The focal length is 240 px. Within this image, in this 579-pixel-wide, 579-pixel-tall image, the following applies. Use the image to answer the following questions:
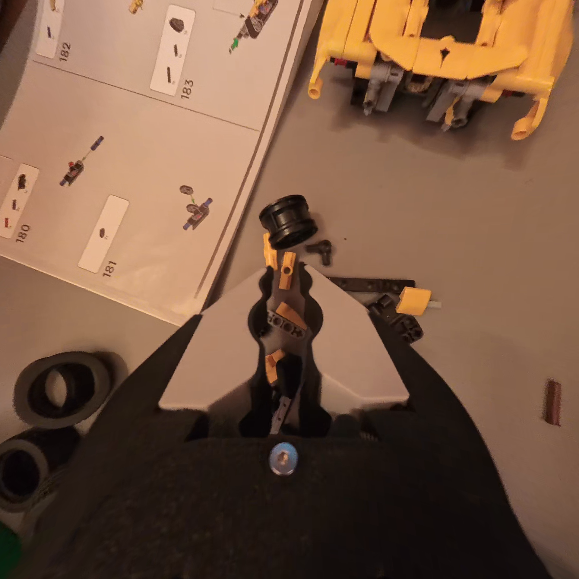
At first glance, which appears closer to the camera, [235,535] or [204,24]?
[235,535]

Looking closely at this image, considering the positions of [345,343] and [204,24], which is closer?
[345,343]

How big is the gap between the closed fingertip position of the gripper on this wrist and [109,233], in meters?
0.126

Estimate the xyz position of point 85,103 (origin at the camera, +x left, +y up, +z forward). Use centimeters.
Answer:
(14.6, 13.3, 17.4)

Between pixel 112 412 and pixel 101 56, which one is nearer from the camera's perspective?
pixel 112 412

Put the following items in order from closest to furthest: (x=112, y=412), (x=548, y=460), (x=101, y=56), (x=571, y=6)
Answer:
1. (x=112, y=412)
2. (x=571, y=6)
3. (x=548, y=460)
4. (x=101, y=56)

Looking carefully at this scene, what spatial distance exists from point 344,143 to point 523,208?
0.120m

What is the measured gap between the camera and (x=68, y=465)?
0.454 ft

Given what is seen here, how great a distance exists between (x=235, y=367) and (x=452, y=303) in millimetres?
143

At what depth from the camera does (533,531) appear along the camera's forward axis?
140 millimetres

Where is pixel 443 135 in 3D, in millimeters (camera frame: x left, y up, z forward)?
(-101, 100, 159)

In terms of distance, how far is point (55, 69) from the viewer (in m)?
0.176

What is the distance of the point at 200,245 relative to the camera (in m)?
0.160

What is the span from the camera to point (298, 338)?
0.154 m

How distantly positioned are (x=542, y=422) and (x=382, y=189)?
0.170 metres

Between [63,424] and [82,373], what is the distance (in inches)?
1.20

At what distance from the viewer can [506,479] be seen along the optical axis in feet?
0.470

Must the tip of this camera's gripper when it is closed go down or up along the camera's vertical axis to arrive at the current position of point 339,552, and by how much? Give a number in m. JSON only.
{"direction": "down", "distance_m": 0.056}

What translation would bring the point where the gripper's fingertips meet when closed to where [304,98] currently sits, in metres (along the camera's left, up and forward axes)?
(-0.010, 0.117, 0.014)

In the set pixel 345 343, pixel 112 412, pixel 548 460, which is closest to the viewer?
pixel 112 412

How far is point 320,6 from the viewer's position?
6.57 inches

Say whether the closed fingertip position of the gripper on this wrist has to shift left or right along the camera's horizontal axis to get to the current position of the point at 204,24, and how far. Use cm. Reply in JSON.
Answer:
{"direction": "left", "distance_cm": 5.6}

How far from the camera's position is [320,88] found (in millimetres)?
136

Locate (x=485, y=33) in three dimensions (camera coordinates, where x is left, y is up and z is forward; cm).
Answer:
(-8.7, 11.3, 10.8)

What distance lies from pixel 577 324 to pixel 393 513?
18.6cm

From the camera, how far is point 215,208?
162mm

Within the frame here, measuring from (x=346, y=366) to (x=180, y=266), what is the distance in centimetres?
13.0
